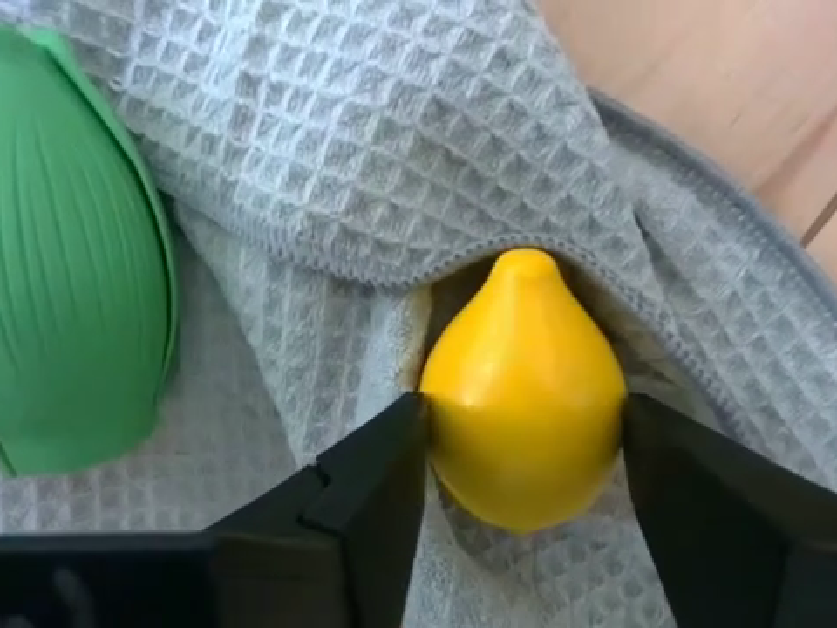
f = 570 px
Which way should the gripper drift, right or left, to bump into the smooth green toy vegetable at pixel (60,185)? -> left
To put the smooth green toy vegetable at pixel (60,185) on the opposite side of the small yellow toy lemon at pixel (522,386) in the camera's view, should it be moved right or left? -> right
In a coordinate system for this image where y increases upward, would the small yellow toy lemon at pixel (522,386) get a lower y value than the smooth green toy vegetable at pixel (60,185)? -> yes
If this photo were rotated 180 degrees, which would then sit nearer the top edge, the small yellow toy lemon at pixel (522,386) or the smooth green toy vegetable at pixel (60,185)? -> the small yellow toy lemon
